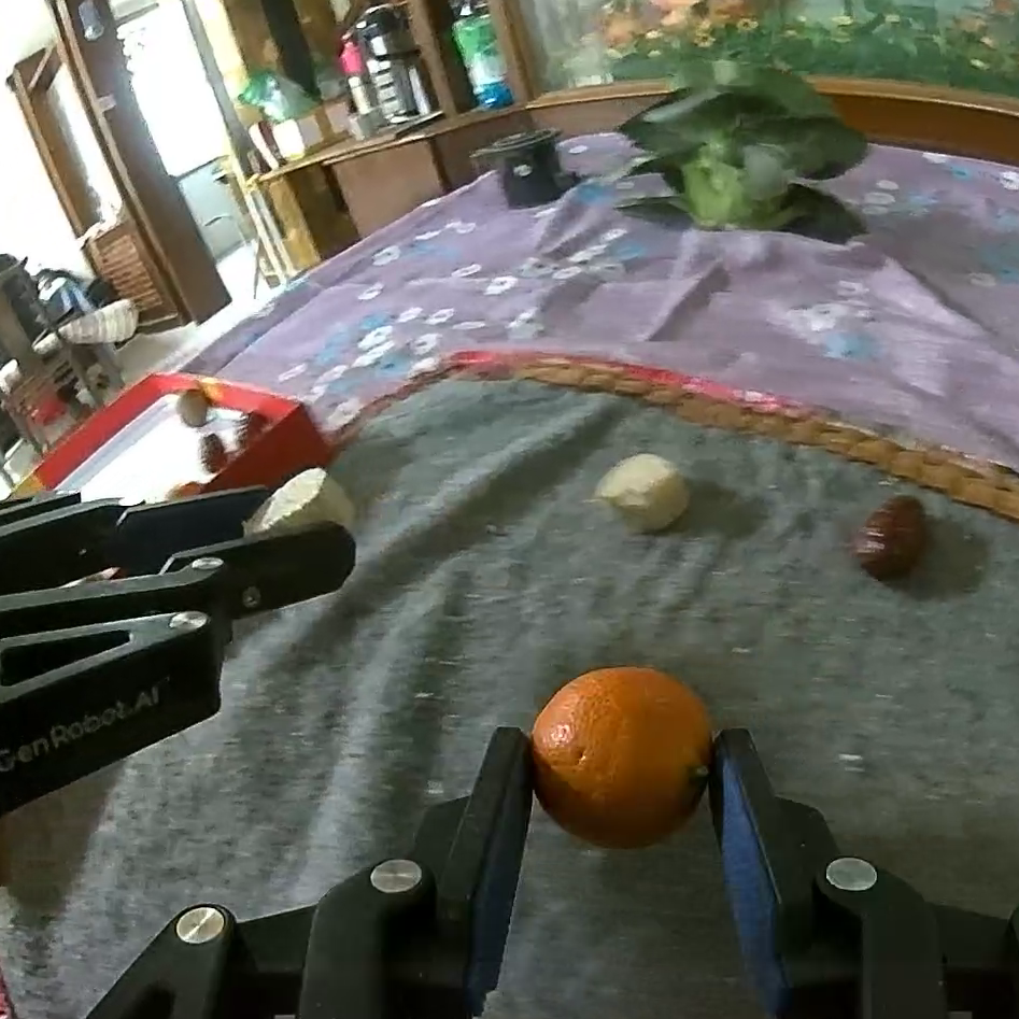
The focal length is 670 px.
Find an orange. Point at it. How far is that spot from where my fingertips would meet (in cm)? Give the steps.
Where the fingertips would meet: pixel (615, 765), depth ≈ 12.9 cm
Orange: pixel (623, 737), depth ≈ 10.7 cm
Forward = object depth - fingertip depth = 10.7 - 12.9 = -2.2 cm
Right of the fingertips ≈ 0.1 cm
Down from the fingertips ≈ -1.1 cm
Straight-line distance = √(forward² + right² + down²) = √((-2.2)² + 0.1² + (-1.1)²) = 2.5 cm
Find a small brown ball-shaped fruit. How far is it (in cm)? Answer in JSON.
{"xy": [892, 538], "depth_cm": 17.7}
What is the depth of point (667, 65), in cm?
106.0
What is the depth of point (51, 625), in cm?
9.1
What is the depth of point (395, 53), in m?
1.33
